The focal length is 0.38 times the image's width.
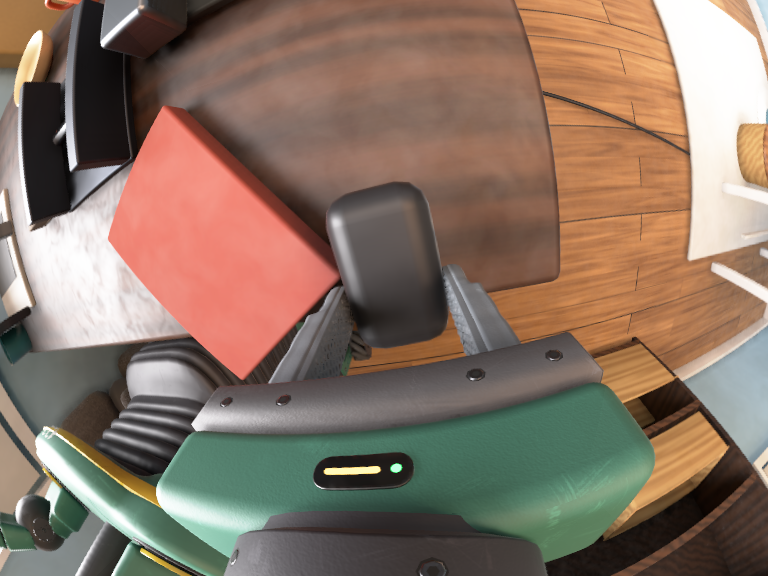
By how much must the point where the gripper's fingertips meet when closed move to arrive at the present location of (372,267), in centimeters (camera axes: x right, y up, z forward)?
(-1.5, 1.4, -3.0)

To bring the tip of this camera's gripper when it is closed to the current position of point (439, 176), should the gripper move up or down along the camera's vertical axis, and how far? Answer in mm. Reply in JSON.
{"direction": "up", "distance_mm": 88}

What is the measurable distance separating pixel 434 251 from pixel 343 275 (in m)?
0.05

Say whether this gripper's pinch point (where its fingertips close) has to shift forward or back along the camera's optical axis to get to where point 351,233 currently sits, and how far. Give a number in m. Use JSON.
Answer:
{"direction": "back", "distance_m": 0.036}

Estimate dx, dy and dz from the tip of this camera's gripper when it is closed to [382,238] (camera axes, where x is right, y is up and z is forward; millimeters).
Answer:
(-9, 29, -36)

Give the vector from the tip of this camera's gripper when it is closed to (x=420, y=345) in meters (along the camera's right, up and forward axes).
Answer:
(0.138, -0.228, 0.967)

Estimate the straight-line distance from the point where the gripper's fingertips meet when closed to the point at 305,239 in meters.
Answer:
0.08

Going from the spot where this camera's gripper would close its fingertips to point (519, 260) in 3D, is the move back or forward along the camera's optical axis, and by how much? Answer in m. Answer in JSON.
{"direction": "forward", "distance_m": 0.042}

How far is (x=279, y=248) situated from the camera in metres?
0.20

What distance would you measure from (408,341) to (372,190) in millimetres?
90

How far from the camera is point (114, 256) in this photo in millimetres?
249

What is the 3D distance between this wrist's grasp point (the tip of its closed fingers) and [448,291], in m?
0.04

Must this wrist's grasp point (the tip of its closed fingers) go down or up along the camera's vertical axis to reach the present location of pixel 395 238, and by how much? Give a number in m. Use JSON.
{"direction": "up", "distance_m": 0.029}

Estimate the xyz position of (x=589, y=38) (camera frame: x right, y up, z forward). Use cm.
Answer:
(79.5, 96.5, 62.4)

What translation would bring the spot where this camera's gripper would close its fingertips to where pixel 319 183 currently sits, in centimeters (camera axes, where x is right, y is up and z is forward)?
(-5.9, 8.5, 2.9)

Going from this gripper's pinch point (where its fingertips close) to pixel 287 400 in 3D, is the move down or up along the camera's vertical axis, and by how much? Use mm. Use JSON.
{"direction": "down", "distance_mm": 27}

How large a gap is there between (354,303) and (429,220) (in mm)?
63

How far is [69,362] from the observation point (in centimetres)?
61.0

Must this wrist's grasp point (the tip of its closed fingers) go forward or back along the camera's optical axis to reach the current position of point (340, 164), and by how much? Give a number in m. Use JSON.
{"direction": "forward", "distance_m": 0.022}

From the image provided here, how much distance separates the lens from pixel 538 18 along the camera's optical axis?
2.066 feet
